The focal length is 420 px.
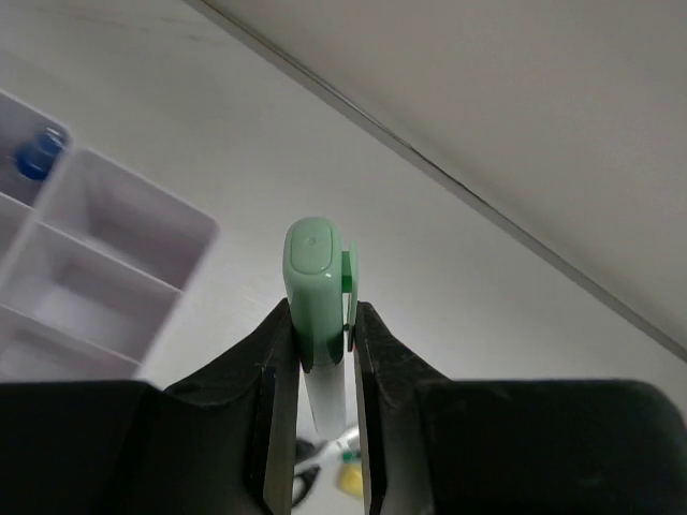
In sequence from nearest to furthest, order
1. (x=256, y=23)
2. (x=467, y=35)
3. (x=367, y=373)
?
1. (x=367, y=373)
2. (x=467, y=35)
3. (x=256, y=23)

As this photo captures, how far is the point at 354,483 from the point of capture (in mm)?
389

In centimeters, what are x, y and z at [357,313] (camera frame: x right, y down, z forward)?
(0.3, 1.5, 12.8)

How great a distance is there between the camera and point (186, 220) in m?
0.277

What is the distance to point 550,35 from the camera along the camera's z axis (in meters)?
0.343

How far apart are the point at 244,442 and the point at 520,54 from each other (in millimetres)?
406

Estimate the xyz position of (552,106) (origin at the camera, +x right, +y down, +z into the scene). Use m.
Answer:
(0.198, -0.151, 0.400)

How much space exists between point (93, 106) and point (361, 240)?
283 mm

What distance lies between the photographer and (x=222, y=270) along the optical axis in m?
0.393

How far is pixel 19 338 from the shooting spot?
12.40 inches

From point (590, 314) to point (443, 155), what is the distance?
12.33 inches

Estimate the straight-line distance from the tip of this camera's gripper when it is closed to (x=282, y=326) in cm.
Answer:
3.7

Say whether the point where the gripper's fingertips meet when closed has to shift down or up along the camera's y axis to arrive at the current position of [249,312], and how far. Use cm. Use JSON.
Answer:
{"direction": "down", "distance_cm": 3.0}

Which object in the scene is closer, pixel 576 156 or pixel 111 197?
pixel 111 197

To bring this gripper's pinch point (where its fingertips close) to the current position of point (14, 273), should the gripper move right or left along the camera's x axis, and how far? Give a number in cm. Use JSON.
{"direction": "left", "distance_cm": 19.6}

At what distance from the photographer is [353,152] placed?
479 mm

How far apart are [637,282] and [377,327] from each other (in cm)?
62.0

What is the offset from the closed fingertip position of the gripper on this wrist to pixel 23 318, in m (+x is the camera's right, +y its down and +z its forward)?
(-0.192, 0.017, 0.104)

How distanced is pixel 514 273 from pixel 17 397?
56.6 centimetres

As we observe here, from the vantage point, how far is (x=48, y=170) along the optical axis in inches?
9.97

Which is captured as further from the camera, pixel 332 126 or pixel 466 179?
pixel 466 179

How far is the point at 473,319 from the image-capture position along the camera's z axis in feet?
1.647

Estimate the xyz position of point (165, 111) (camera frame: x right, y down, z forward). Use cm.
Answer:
(-17.4, -14.6, 40.0)

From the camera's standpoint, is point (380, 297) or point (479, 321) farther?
point (479, 321)

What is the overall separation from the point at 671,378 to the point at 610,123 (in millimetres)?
469

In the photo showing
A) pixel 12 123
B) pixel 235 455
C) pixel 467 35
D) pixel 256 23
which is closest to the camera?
pixel 235 455

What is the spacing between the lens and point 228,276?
394 mm
